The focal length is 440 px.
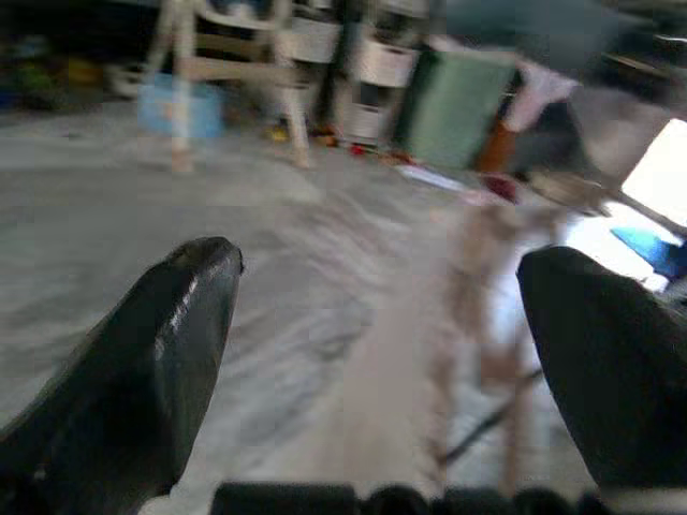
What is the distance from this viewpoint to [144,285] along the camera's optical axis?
73 millimetres

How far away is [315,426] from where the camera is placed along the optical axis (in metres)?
0.881

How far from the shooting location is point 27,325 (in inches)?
35.17

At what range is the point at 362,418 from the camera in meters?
0.918

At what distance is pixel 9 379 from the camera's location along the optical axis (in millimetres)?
813

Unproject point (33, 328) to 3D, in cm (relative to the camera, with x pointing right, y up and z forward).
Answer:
(-64.7, -15.3, 89.1)

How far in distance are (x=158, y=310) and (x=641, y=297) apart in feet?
0.256

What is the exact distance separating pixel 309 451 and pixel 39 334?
0.605 meters

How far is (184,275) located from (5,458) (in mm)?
34

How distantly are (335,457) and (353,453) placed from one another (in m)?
0.039

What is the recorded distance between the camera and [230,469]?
30.96 inches

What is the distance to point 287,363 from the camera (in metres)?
0.971

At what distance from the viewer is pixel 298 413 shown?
892 millimetres

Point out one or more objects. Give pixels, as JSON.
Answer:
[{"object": "blurred hanger", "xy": [485, 291]}]

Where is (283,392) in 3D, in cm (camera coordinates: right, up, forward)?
(-12.9, -29.1, 91.6)
